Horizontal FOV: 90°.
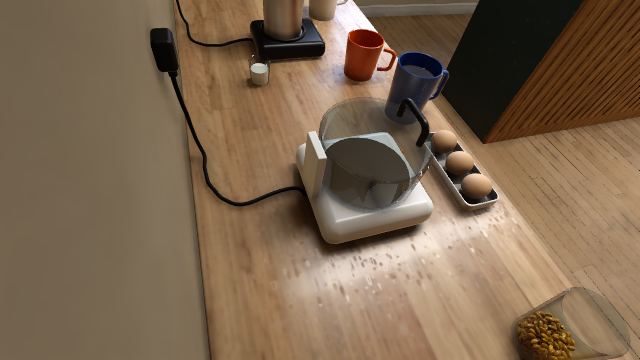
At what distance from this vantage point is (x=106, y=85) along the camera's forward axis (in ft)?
0.59

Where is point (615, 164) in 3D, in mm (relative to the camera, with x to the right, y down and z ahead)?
(1902, -100, 2069)

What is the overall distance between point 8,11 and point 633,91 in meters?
2.97

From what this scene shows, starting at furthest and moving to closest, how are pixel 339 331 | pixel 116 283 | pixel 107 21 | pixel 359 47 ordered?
pixel 359 47
pixel 339 331
pixel 107 21
pixel 116 283

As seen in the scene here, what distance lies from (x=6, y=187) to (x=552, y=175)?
2374 millimetres

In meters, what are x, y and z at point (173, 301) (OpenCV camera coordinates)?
(-0.112, 0.093, 0.245)

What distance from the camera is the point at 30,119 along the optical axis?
0.10 m

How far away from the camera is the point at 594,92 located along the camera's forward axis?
194.3 cm

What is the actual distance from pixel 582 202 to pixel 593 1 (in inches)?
41.49

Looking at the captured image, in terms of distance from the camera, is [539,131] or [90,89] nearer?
[90,89]

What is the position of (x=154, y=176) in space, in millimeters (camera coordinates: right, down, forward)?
(-133, -3, 258)

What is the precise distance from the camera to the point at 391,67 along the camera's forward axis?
722 mm

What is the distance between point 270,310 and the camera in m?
0.41

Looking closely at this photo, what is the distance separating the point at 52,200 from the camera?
0.10 m

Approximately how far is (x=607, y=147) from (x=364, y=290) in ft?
8.47

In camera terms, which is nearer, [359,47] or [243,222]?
[243,222]

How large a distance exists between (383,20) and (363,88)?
2.58 m

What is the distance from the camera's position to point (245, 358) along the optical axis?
370 mm

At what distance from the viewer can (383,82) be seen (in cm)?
74.2

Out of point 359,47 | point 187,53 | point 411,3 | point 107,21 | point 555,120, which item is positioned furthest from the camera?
point 411,3

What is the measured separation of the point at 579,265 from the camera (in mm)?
1570

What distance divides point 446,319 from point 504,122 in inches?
72.02
